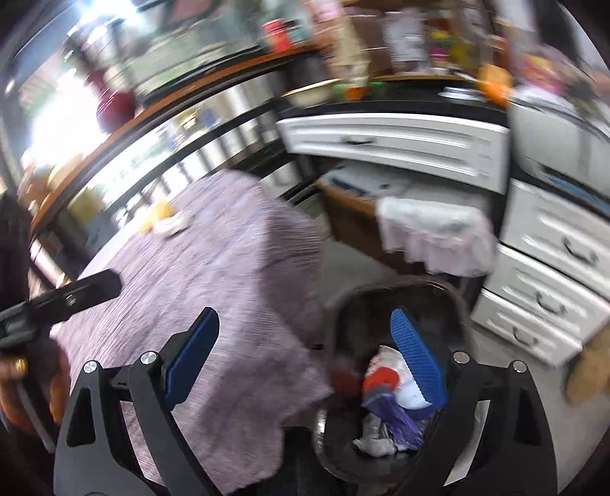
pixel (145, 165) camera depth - 43.6 inches
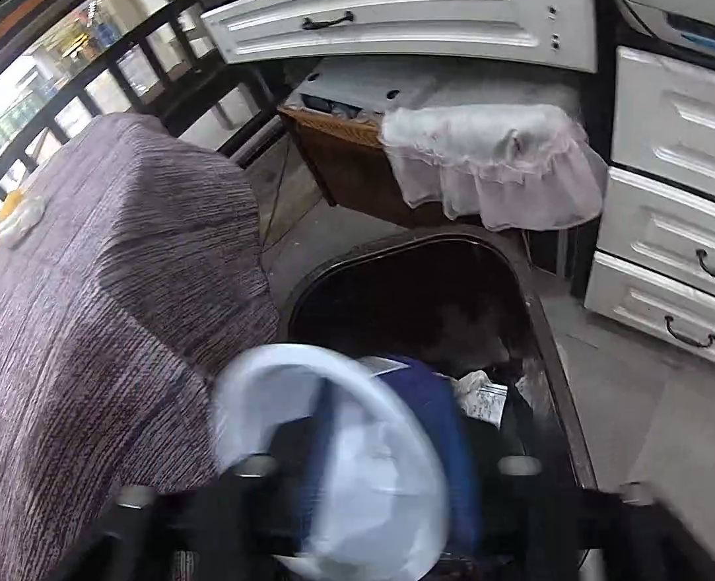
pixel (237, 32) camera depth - 27.0 inches
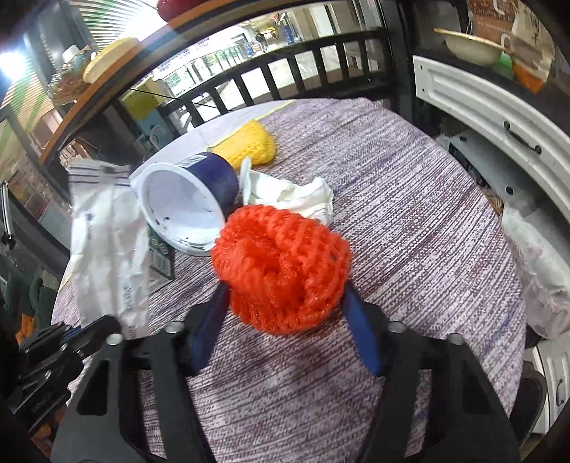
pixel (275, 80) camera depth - 37.0 inches
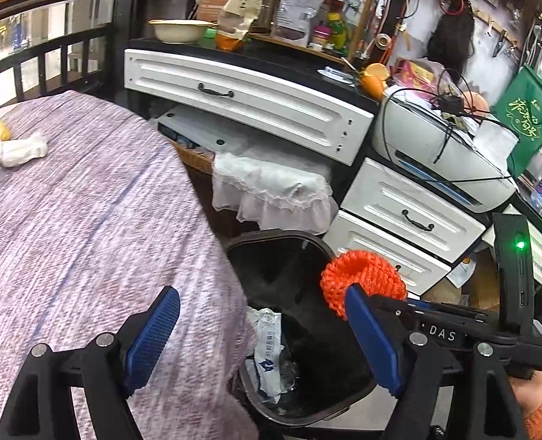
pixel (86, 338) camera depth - 4.5 inches
